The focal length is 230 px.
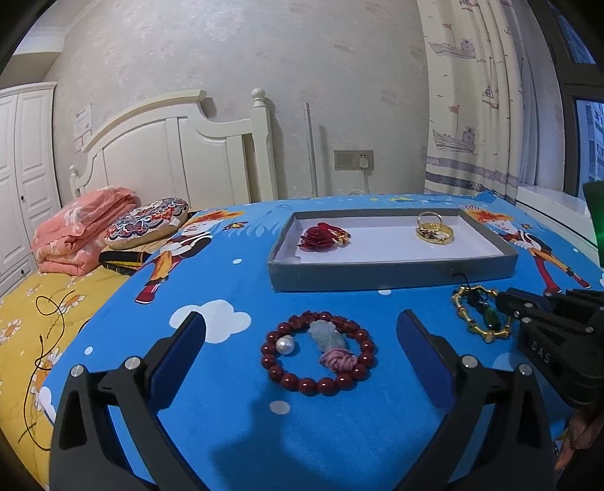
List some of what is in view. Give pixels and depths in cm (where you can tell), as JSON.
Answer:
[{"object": "patterned cushion", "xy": [147, 221], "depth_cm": 66.2}, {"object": "pink blanket", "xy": [79, 226]}, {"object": "curtain", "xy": [472, 94], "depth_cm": 49.6}, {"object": "tray", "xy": [393, 278], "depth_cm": 21.1}, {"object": "red bead bracelet", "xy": [317, 353]}]

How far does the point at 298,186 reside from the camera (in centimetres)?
102.4

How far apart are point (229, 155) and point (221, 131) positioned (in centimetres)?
11.8

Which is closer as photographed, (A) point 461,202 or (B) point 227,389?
(B) point 227,389

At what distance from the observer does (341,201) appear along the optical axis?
20.30 inches

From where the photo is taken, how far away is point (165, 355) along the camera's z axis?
6.9 centimetres

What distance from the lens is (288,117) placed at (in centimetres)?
89.6

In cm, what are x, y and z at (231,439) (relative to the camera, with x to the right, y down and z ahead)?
(-4.2, 11.3, 9.9)

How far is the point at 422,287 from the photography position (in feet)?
0.697

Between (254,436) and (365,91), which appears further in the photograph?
(365,91)

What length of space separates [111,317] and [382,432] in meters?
0.295

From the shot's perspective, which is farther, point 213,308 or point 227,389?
point 213,308

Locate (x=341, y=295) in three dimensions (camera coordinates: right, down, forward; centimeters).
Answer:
(3.9, 4.6, 22.1)

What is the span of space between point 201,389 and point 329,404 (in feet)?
0.293

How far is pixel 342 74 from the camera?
31.17 inches

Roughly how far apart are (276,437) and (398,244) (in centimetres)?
27.2

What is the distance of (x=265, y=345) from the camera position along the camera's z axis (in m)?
0.161

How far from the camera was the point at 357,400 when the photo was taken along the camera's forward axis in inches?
4.74
